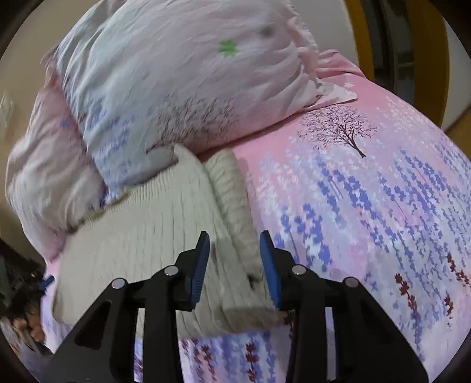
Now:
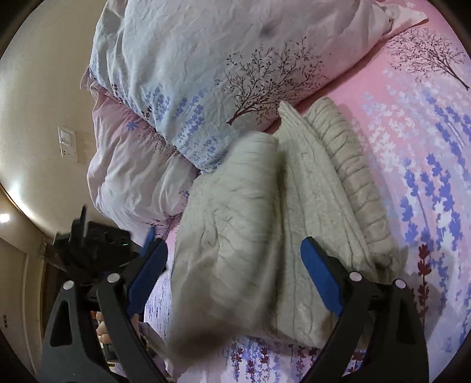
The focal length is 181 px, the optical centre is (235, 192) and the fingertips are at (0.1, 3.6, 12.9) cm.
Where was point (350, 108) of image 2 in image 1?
[248, 162]
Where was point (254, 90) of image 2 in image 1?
[175, 130]
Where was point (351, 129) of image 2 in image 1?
[243, 179]
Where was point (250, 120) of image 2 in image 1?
[164, 154]
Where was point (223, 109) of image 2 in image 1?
[145, 138]
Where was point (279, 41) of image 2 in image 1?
[211, 95]
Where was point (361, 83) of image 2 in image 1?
[266, 143]
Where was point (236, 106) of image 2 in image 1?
[156, 139]
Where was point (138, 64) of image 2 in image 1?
[96, 69]
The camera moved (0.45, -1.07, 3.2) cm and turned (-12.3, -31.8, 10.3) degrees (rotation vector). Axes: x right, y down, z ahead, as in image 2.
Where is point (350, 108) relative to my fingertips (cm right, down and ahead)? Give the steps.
Same point in image 1: (248, 162)
Lens distortion: too large to triangulate
Depth ≈ 13.5 cm
Right of the camera ≈ 11.1 cm
Down from the camera ≈ -8.1 cm
From the fingertips = (right, down, depth) − fingertips = (11.1, -8.1, 13.5) − (0.1, 3.6, 12.9) = (11.0, -11.7, 0.6) cm
Between the fingers? no
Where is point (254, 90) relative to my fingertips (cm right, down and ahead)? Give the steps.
Same point in image 1: (175, 130)
Lens distortion: too large to triangulate
Depth ≈ 17.5 cm
Right of the camera ≈ 2.1 cm
Down from the camera ≈ -11.1 cm
From the fingertips = (right, down, depth) − fingertips = (2.1, -11.1, 17.5) − (0.1, 3.6, 12.9) = (2.0, -14.7, 4.6) cm
Between the fingers? no
